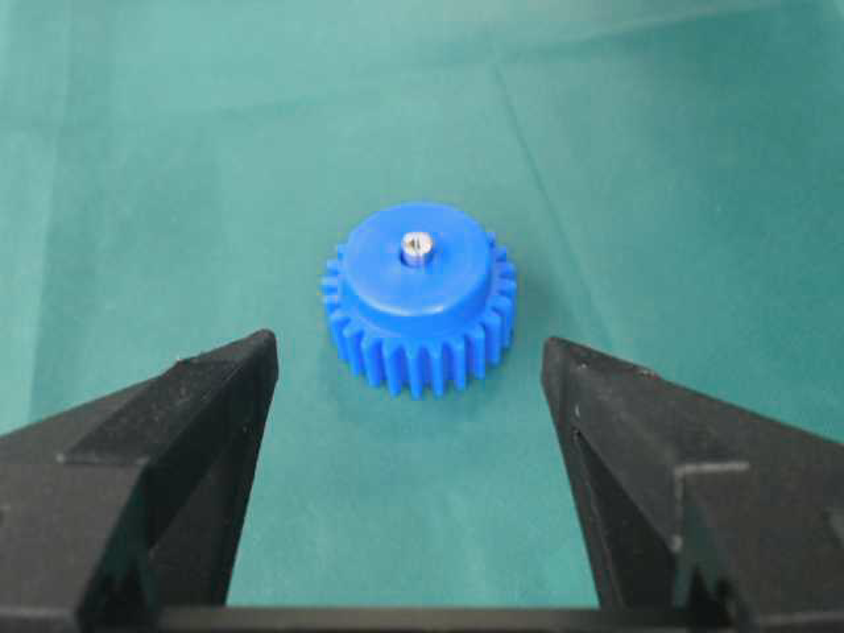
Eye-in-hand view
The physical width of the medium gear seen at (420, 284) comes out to 7.7 centimetres.
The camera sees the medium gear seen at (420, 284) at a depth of 32.9 centimetres.
